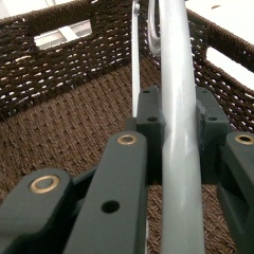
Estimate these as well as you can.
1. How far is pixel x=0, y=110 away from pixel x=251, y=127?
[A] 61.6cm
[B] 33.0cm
B
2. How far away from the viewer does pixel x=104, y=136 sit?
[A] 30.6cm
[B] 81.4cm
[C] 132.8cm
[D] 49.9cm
A
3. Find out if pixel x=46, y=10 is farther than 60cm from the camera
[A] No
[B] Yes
A
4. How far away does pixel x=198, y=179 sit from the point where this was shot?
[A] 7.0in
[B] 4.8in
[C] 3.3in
C
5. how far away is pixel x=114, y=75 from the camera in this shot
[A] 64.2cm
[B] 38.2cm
B
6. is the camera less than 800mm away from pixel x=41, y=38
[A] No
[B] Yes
B
